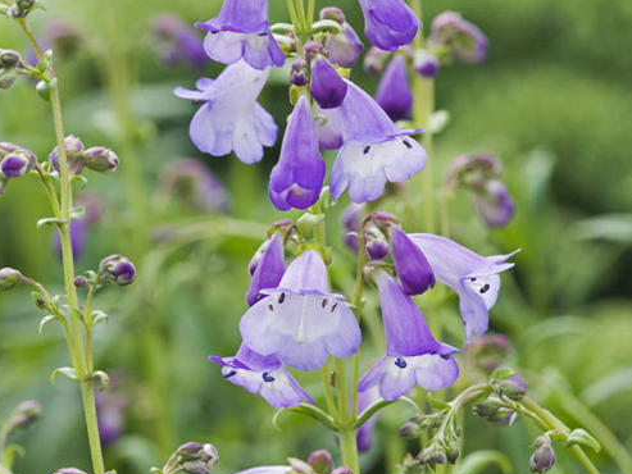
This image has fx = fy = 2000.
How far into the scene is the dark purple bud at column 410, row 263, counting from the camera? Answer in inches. 17.7 inches.
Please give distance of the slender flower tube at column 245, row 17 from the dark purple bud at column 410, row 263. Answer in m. 0.066 metres.
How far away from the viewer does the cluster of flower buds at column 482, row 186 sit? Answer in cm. 58.6 centimetres.
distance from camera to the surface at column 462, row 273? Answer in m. 0.465 metres.
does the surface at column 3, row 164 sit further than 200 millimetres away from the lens Yes.
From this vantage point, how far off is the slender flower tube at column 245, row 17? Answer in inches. 17.5 inches.
